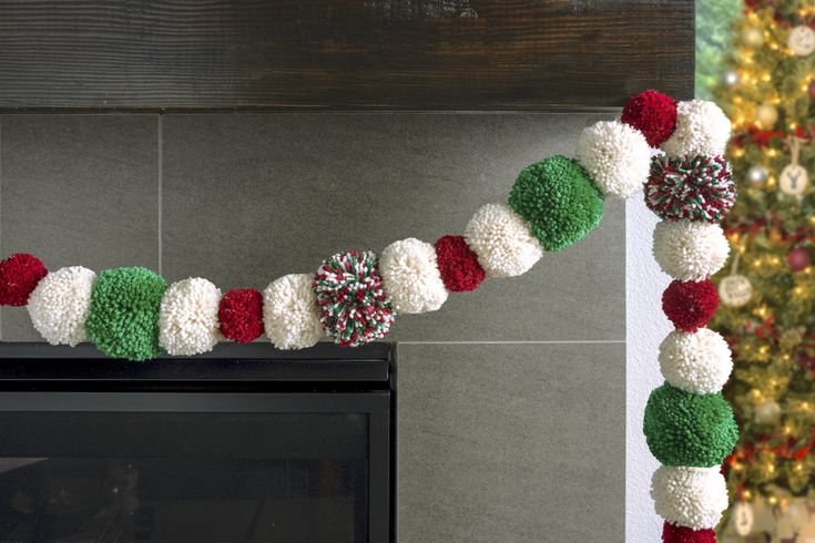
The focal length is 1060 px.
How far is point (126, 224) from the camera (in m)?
1.24
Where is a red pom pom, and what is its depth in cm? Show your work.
Pixel: (458, 264)
Opposite edges: (442, 236), (471, 289)
Apparent size = sqrt((471 - 442)^2 + (289 - 236)^2) = 60 px
Real size: about 5.9 cm
Depth = focal length * real size / apparent size = 1060 * 5.9 / 60 = 104.2 cm
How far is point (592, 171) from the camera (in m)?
1.04
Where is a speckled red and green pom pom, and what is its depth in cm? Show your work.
Pixel: (353, 298)
Opposite edges: (340, 253), (364, 344)
Apparent size = sqrt((364 - 340)^2 + (344 - 253)^2) = 94 px
Real size: about 9.0 cm
Depth = focal length * real size / apparent size = 1060 * 9.0 / 94 = 101.5 cm
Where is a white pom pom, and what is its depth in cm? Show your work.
Pixel: (62, 305)
Opposite edges: (51, 344), (73, 266)
Apparent size = sqrt((73 - 51)^2 + (344 - 266)^2) = 81 px
Real size: about 7.9 cm
Depth = focal length * real size / apparent size = 1060 * 7.9 / 81 = 103.4 cm
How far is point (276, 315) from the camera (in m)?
1.03
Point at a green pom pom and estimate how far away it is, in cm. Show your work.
Pixel: (557, 202)
Opposite edges: (527, 166), (586, 234)
Apparent size = sqrt((586 - 527)^2 + (234 - 166)^2) = 90 px
Real size: about 8.7 cm
Depth = focal length * real size / apparent size = 1060 * 8.7 / 90 = 102.5 cm
